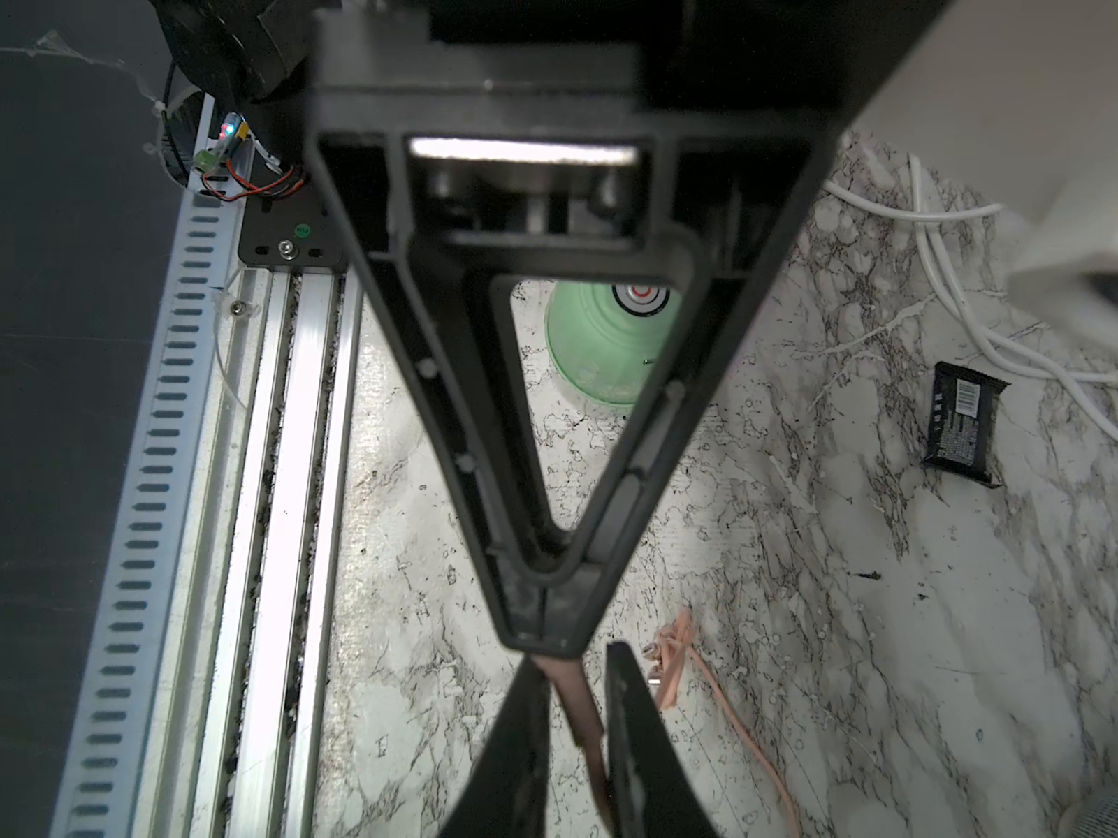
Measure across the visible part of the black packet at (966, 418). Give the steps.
True size ≈ 7.8 cm
Edges: (960, 475), (972, 369)
Size in the image = √((972 − 960)² + (475 − 369)²) = 107 px
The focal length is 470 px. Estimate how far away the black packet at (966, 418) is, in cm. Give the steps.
Depth = focal length × true size ÷ size in the image = 470 × 7.8 ÷ 107 = 34.3 cm
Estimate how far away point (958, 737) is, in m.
0.315
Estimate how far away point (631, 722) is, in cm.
7.2
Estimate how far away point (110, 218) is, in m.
0.335
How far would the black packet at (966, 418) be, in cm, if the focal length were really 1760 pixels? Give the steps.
Depth = focal length × true size ÷ size in the image = 1760 × 7.8 ÷ 107 = 128.3 cm
